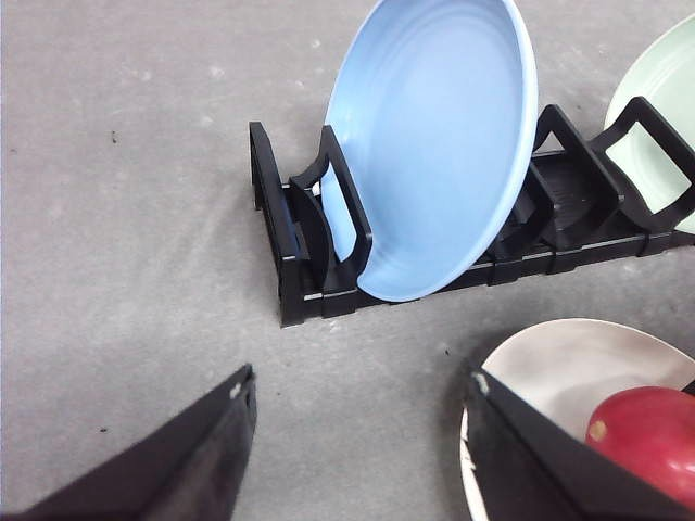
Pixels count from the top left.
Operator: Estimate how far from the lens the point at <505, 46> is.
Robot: I'd say 25.9 centimeters.
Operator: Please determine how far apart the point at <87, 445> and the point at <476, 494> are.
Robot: The distance is about 22.3 centimeters.
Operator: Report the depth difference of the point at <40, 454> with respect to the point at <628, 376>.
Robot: Depth difference is -6.7 centimeters.
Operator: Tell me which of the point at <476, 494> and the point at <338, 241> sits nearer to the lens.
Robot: The point at <476, 494> is closest.
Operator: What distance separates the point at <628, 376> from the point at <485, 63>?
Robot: I'd say 23.2 centimeters.
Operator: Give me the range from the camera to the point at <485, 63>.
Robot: That's 27.6 centimeters.
